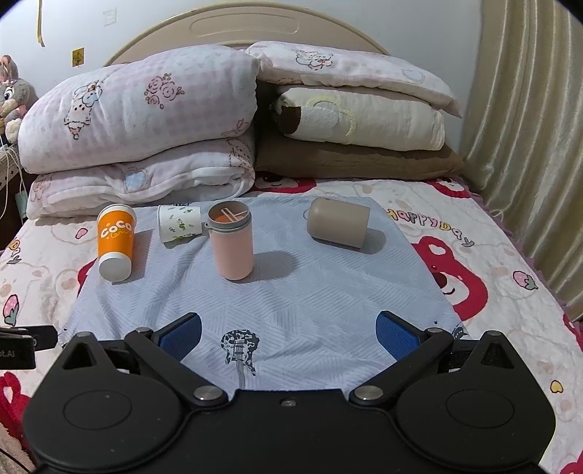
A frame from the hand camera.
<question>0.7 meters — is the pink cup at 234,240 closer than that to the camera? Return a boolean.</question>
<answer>True</answer>
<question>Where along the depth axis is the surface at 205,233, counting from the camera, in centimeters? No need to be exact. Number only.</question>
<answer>49</answer>
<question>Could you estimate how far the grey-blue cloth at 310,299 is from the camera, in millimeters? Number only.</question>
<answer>392</answer>
